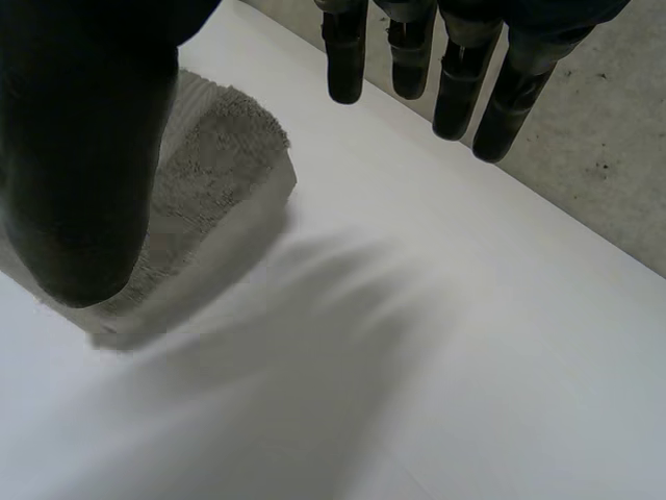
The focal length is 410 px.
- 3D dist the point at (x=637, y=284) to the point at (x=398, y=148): 315 mm.
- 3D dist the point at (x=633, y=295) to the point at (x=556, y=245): 90 mm.
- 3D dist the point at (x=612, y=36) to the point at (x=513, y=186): 216 mm.
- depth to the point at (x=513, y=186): 570 mm.
